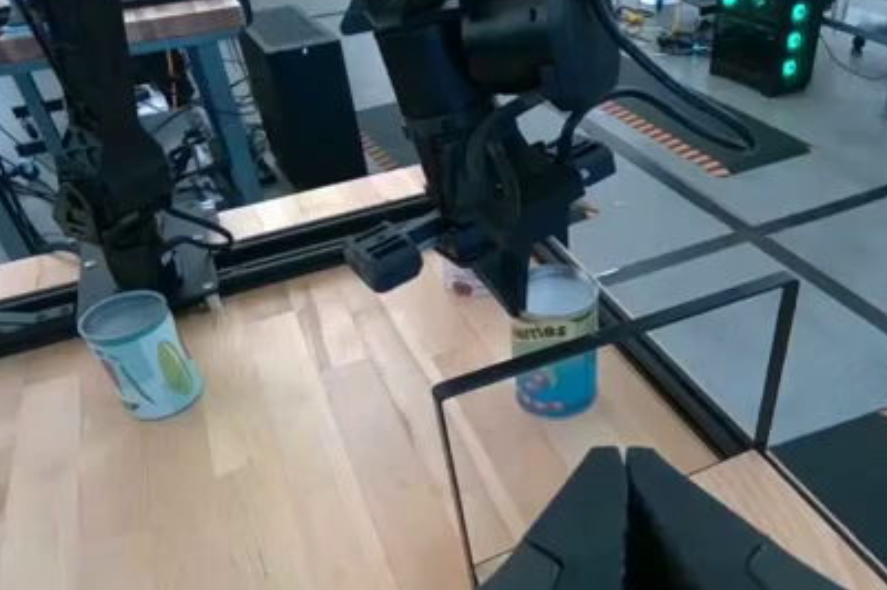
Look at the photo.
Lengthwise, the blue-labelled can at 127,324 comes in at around 10.3 cm.
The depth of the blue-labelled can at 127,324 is 56.6 cm.
